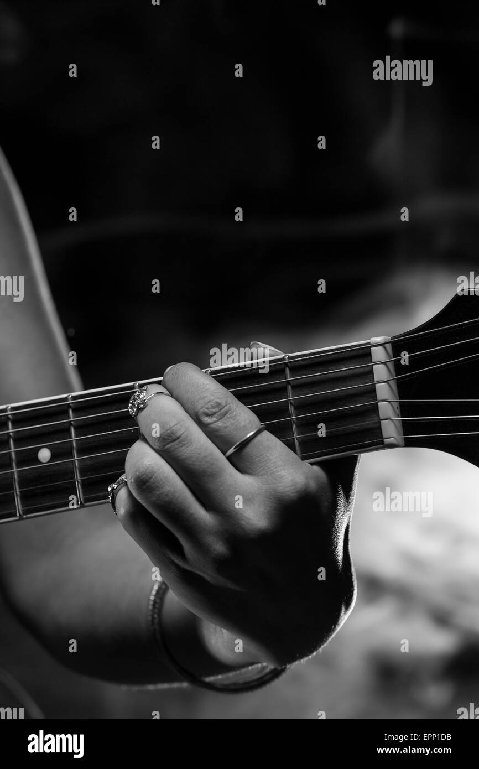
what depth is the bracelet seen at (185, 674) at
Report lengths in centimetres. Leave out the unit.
37.1
